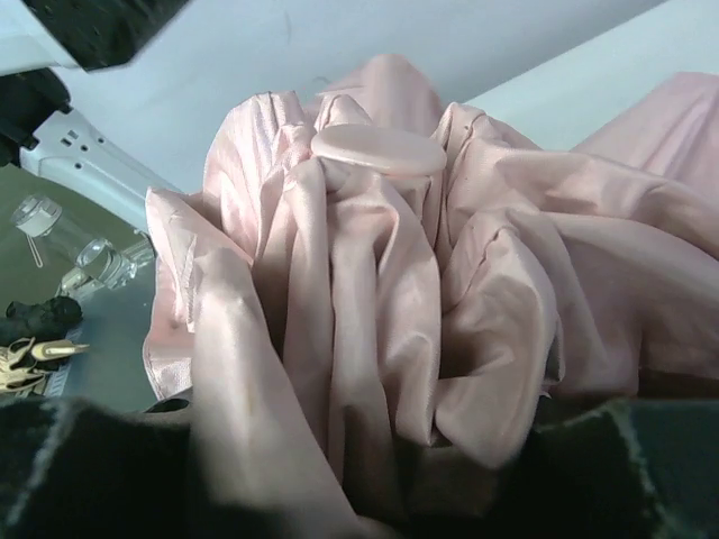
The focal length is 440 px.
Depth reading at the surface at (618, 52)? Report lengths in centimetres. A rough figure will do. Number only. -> 61
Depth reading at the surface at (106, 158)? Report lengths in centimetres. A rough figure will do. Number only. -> 42
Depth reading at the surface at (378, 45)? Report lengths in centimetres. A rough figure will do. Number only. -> 67
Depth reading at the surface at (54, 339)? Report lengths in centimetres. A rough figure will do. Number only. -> 77
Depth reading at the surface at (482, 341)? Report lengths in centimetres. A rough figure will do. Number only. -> 8
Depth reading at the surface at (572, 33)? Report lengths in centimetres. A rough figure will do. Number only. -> 70
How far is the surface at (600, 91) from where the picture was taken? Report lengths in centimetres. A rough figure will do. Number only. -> 58
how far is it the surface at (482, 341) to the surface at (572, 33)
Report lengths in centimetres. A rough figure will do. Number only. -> 80
